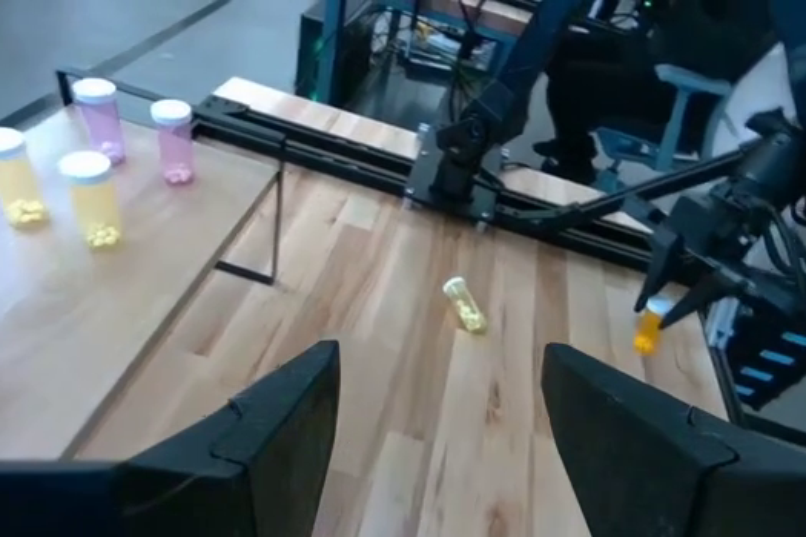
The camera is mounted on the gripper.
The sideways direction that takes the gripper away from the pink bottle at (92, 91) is right.
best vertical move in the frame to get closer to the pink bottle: up
